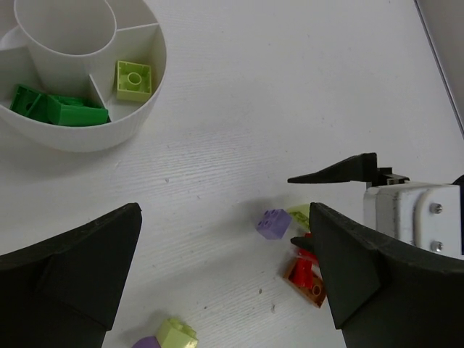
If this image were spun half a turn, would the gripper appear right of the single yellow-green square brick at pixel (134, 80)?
no
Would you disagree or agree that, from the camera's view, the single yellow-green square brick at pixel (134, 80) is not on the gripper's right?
agree
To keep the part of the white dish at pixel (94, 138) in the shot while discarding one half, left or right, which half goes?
right
